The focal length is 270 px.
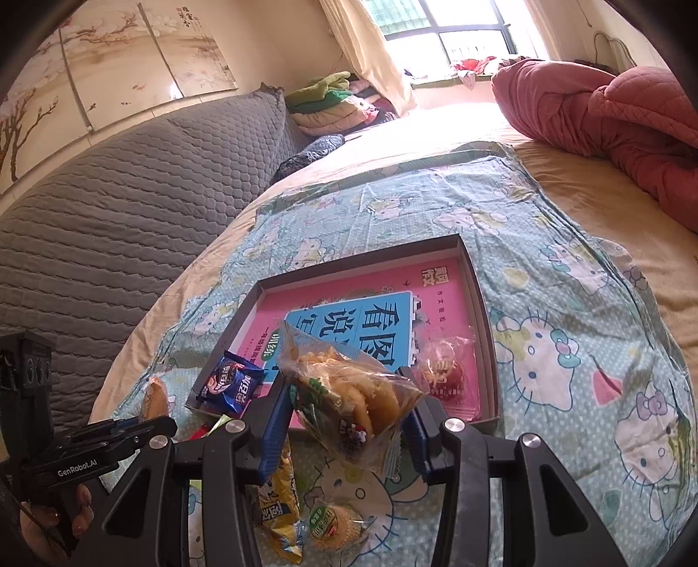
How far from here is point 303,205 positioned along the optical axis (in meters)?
0.665

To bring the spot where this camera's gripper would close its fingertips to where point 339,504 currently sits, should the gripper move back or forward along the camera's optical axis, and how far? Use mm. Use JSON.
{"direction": "forward", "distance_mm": 23}

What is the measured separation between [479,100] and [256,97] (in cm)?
205.5

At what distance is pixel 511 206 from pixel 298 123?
172.3 cm

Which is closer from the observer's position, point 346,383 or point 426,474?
point 426,474

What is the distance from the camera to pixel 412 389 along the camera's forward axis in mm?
93

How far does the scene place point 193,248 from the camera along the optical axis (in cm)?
76.1

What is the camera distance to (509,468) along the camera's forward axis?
2.46 inches

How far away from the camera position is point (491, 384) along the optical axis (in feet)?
0.513

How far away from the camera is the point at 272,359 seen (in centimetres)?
29.7

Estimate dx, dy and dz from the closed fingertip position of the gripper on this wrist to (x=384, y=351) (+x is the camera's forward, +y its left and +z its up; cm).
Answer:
(11.7, -3.5, -0.6)

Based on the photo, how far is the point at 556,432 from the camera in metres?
0.126

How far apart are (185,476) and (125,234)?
0.795 m

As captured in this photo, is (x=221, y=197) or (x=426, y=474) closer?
(x=426, y=474)

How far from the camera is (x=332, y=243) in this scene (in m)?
0.458

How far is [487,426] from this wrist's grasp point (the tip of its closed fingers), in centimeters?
9.4

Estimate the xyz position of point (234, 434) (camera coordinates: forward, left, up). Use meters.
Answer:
(0.073, 0.035, -0.041)

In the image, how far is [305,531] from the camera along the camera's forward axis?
0.140 metres

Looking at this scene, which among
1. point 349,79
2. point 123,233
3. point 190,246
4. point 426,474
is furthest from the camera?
point 349,79

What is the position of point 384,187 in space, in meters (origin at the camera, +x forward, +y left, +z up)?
(0.548, -0.084, 0.260)

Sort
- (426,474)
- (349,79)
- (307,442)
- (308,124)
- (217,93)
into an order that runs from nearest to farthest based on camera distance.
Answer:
(426,474)
(307,442)
(217,93)
(308,124)
(349,79)

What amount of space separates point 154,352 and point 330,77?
195.4cm

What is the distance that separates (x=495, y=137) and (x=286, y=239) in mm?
686

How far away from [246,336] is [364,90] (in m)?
2.303

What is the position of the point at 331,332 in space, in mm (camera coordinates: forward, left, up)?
(293, 16, -29)

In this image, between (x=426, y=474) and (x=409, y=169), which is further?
(x=409, y=169)

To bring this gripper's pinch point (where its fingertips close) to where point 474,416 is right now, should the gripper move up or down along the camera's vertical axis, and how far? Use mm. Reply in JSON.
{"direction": "down", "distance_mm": 39}
